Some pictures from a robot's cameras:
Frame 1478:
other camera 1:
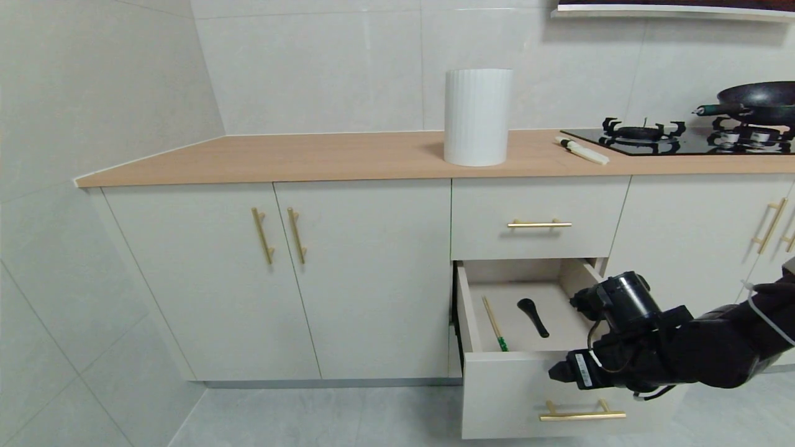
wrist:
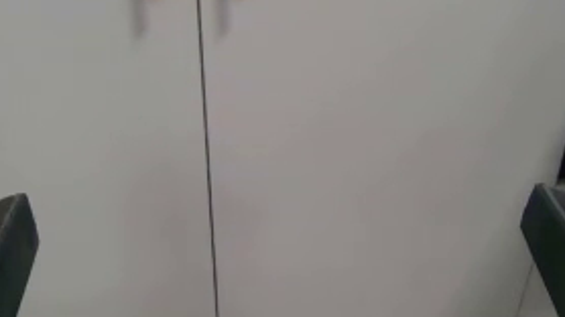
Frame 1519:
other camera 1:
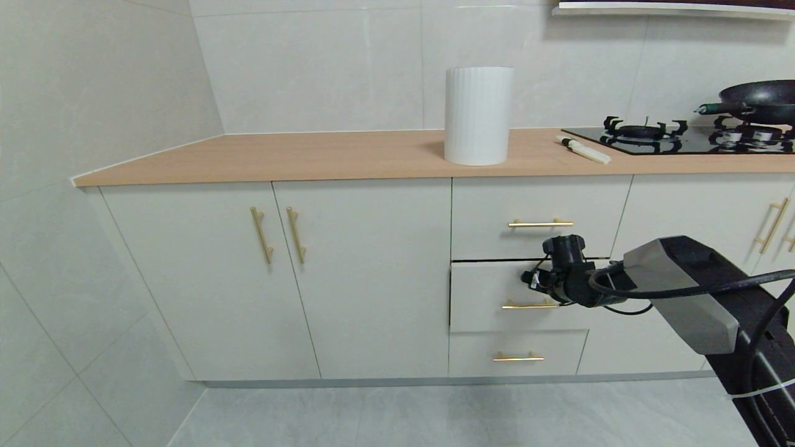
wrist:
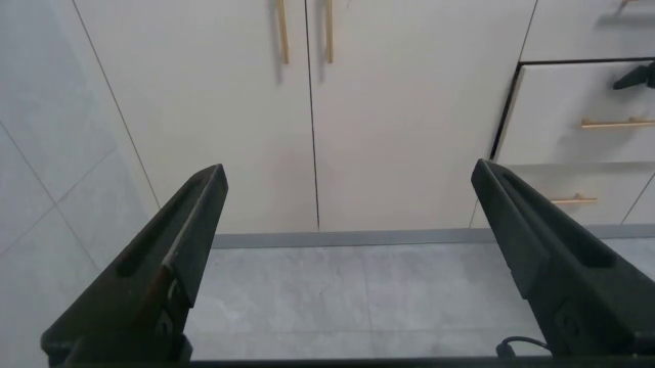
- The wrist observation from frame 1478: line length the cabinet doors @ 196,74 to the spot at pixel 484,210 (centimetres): 39
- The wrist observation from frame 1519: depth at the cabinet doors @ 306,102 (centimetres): 69
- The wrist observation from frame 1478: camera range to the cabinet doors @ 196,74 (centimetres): 71
